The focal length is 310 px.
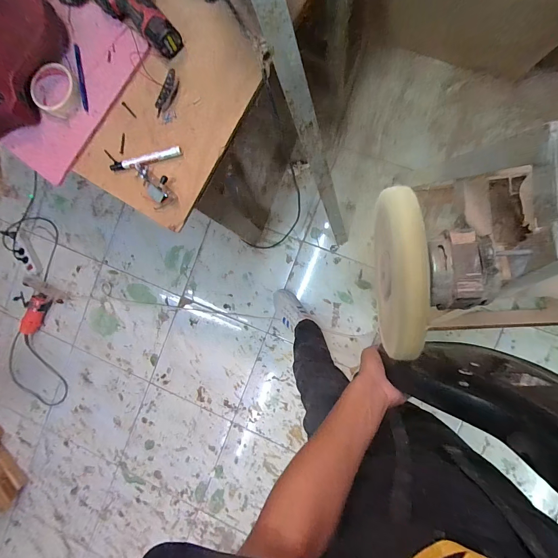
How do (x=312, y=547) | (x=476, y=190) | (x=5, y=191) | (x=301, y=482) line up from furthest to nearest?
(x=5, y=191) > (x=476, y=190) > (x=301, y=482) > (x=312, y=547)

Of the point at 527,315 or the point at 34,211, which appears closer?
the point at 527,315

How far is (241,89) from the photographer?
57.1cm

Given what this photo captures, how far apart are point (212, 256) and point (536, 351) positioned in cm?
125.4

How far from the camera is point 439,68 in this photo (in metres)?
1.165

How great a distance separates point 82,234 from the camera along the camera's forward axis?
4.441 feet

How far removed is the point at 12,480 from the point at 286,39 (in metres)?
1.921

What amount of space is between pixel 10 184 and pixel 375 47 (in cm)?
166.5

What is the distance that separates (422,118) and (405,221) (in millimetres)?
1013

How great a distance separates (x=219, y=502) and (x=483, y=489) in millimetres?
1204

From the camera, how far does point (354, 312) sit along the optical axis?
1224 millimetres

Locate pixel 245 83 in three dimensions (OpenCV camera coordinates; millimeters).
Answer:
(-61, -355, 570)

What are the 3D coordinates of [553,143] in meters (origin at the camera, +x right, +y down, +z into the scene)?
(0.312, -0.154, 0.356)

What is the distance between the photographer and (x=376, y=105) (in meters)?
1.217

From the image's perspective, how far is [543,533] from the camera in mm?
354

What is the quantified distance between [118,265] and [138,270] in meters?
0.087

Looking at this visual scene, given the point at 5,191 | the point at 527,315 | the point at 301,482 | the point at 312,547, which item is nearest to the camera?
the point at 312,547

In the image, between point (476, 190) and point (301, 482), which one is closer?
point (301, 482)

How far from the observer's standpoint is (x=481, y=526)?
34.6cm

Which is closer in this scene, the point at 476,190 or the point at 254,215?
the point at 476,190

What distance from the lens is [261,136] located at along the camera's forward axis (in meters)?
1.250

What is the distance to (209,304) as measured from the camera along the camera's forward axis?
4.287 feet

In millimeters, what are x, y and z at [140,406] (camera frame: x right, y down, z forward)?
(-587, 540, 1327)
